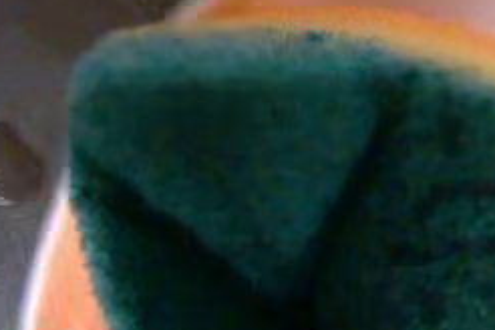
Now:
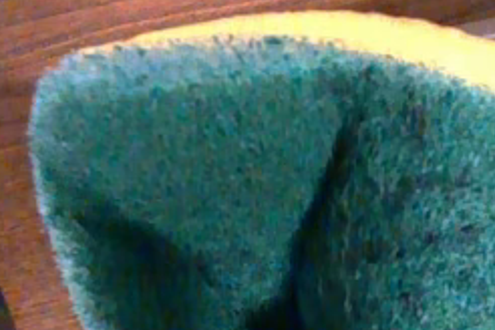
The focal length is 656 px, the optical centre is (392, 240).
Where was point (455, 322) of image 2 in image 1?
moved
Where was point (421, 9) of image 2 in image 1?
out of view
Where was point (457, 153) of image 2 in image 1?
moved
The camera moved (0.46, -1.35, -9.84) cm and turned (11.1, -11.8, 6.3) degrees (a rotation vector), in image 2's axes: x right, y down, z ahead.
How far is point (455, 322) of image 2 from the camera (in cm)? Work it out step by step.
Same point in image 1: it moved, so can't triangulate
Depth ≈ 7.8 cm
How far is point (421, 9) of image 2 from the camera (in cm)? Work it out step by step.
Same point in image 1: out of view, so can't triangulate
Depth ≈ 18.3 cm
